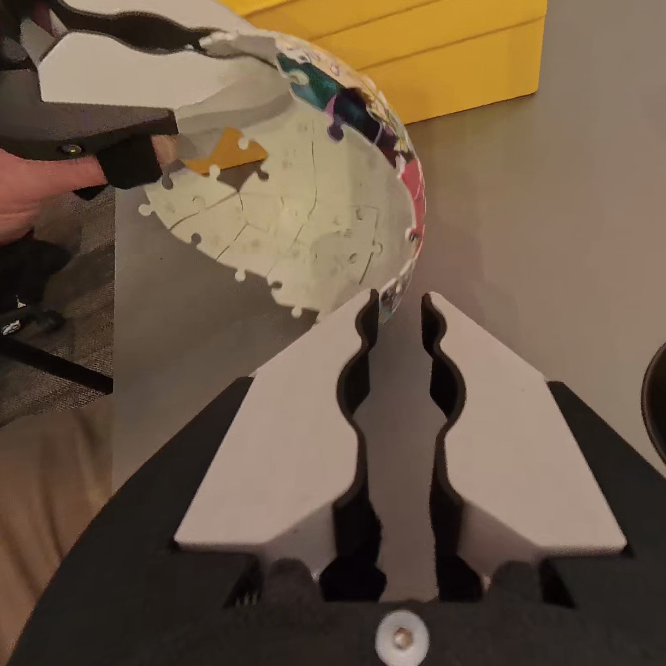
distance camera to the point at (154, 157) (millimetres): 200
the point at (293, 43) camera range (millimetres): 159
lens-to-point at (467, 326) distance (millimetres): 110
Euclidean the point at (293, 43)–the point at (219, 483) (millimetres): 151
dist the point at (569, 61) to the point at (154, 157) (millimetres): 269
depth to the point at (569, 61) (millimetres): 277
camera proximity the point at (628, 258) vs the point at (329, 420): point at (329, 420)
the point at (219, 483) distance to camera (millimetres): 75
